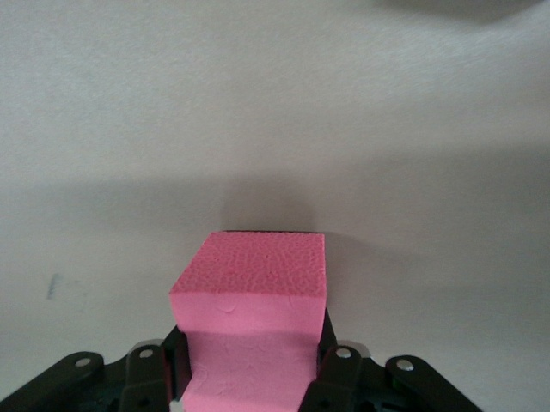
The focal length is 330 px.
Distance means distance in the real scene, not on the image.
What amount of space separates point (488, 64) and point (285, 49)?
0.299 ft

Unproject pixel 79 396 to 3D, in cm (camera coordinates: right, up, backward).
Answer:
(-6.0, -5.7, -10.0)

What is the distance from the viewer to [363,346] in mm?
187

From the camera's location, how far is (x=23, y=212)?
0.19 meters

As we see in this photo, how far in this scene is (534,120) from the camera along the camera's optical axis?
0.15 m

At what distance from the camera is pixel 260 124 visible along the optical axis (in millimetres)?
164

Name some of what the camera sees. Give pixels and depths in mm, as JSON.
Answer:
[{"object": "hot pink block", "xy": [251, 301], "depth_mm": 118}]

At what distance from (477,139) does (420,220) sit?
4.6 cm

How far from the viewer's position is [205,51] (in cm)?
15.8

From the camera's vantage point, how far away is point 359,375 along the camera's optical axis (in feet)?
0.34

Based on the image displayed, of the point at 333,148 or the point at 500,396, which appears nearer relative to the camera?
the point at 333,148

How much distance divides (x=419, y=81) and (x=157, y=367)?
15.7 cm

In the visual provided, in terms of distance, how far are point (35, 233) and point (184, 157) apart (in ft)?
0.35

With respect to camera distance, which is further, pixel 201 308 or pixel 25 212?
pixel 25 212

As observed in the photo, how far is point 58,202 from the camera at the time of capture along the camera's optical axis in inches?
7.39

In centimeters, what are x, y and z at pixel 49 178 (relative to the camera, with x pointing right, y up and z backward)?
(-12.8, 1.7, -18.5)

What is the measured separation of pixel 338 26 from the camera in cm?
14.9

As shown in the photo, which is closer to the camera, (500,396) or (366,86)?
(366,86)
